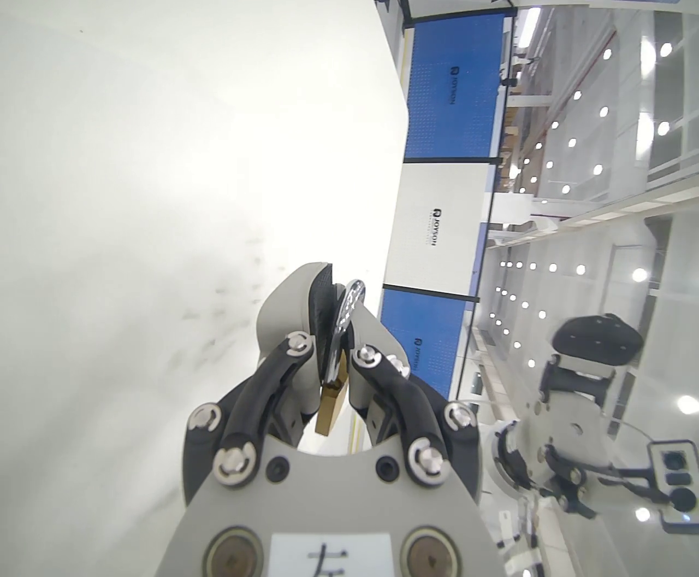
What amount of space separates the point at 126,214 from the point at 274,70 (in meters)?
0.123

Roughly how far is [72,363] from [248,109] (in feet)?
0.470

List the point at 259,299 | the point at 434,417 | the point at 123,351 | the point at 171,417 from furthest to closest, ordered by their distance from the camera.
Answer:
the point at 259,299, the point at 171,417, the point at 123,351, the point at 434,417

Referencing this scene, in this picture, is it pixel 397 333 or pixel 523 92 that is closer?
pixel 397 333

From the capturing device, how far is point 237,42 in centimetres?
12.3

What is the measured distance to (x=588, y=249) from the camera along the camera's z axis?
14.797 ft

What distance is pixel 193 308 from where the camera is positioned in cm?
13.2

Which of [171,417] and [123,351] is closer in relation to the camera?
[123,351]

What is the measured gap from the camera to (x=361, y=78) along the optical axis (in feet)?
0.872

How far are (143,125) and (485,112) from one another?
3.152m

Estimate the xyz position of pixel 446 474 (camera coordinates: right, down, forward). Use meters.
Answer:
(0.024, 0.042, 0.058)

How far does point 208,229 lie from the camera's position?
132mm

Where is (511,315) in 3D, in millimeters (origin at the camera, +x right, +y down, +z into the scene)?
(4118, 635, 6140)

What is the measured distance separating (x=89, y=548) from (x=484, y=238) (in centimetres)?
303.8

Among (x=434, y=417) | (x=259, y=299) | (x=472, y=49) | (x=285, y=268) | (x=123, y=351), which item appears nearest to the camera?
(x=434, y=417)

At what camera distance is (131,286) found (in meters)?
0.103

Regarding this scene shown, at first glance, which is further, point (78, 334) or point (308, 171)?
point (308, 171)

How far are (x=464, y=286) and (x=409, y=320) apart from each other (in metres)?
0.705

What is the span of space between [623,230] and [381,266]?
568.6 cm

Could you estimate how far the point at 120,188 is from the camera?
0.092 metres

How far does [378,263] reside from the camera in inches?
20.41

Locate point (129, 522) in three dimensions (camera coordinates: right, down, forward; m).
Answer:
(-0.106, 0.118, 0.119)

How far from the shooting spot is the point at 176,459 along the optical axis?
141 mm
